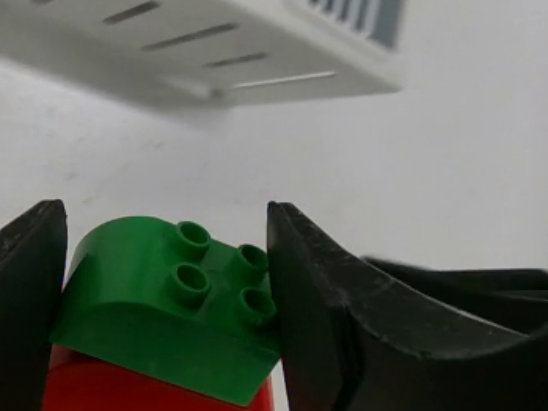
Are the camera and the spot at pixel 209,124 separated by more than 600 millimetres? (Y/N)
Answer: N.
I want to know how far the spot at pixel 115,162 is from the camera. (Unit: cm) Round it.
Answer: 35 centimetres.
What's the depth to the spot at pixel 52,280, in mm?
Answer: 132 millimetres.
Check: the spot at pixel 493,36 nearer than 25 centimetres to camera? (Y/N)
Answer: N.
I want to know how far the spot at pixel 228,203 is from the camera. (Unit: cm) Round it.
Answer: 40 centimetres.
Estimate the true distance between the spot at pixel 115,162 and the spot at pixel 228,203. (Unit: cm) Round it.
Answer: 9 centimetres.
